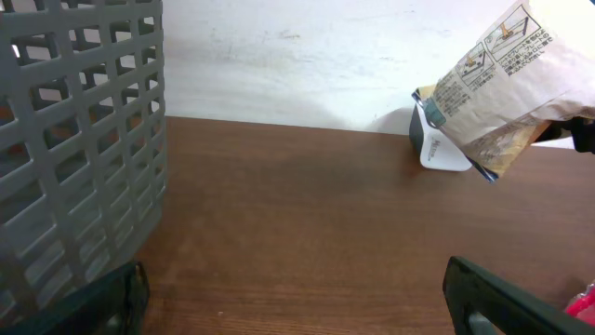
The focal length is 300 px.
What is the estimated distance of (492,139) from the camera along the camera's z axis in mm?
269

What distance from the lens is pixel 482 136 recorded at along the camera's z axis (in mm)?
274

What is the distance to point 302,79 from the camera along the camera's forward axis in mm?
592

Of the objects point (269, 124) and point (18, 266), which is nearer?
point (18, 266)

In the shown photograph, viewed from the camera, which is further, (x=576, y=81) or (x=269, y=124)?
(x=269, y=124)

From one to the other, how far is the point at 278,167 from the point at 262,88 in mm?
203

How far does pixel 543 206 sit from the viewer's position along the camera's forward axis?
1.444ft

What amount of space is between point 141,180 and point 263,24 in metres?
0.390

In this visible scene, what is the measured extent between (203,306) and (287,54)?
45.8 cm

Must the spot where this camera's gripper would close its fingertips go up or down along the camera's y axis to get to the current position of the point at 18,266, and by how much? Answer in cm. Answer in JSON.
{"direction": "down", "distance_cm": 1.9}

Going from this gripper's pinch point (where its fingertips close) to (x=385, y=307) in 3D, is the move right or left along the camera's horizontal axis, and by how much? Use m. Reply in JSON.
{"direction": "right", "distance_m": 0.082}

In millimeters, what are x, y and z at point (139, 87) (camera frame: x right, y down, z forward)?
(-132, -68, 250)

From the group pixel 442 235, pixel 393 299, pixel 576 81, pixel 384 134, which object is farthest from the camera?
pixel 384 134

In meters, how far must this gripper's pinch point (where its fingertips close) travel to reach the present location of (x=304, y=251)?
0.246

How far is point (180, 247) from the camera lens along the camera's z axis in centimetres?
32.6

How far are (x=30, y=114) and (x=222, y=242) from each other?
223 mm

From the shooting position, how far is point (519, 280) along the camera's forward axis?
318mm

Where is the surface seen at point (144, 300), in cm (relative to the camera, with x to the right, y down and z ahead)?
(-4.9, 4.2, 9.5)

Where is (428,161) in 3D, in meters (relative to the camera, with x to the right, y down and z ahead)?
(0.217, -0.012, 0.506)

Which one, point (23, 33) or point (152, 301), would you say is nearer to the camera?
point (23, 33)

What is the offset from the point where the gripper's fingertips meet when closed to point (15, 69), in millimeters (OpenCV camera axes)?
(-132, -80, 46)

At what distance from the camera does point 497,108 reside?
256mm

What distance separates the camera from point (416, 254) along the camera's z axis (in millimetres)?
341

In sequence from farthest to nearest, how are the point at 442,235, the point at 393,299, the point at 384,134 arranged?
the point at 384,134, the point at 442,235, the point at 393,299

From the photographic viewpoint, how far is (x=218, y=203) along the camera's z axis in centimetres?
39.7

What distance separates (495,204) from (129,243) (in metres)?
0.474

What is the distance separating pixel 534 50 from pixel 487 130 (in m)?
0.070
